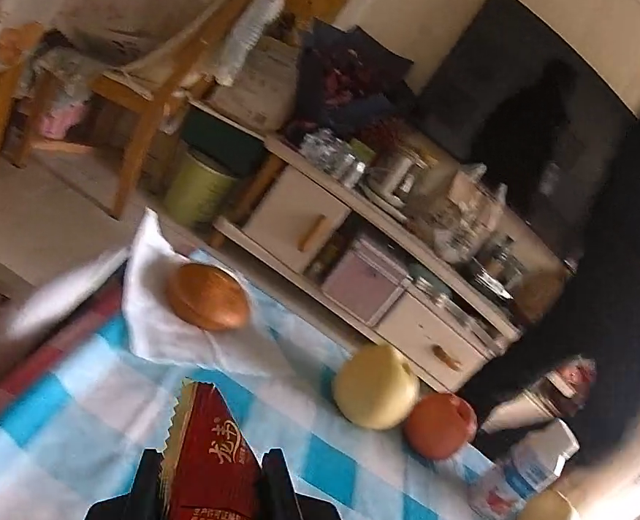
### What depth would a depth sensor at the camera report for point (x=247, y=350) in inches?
Point (x=247, y=350) sits about 15.7 inches away.

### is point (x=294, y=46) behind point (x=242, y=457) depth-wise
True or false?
true

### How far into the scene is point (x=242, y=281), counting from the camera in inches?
19.5 inches.

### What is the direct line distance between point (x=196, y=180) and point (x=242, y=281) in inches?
That's roughly 43.3 inches.

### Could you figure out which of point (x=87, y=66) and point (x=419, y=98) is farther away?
That's point (x=419, y=98).

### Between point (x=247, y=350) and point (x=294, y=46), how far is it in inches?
Best guess: 55.1 inches.

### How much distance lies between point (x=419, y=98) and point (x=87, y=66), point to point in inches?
Roughly 43.4 inches.

